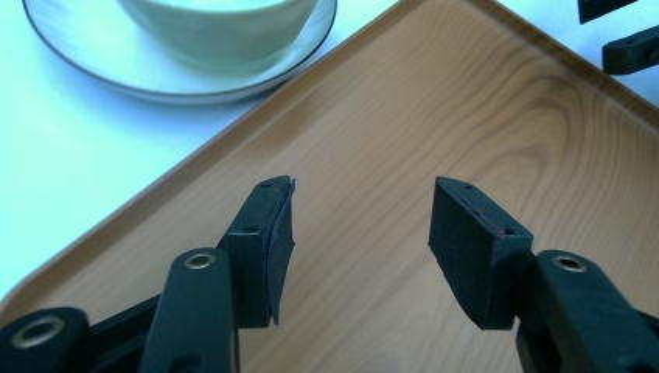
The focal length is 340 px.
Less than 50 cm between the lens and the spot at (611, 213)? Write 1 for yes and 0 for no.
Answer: 1
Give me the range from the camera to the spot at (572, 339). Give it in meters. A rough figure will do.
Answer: 0.05 m
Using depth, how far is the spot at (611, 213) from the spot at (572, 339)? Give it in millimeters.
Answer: 218 mm
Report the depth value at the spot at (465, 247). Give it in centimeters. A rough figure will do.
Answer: 8 cm
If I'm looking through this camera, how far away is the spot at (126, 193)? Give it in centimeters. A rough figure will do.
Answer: 18 cm
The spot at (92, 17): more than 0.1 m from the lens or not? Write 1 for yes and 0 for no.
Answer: 1
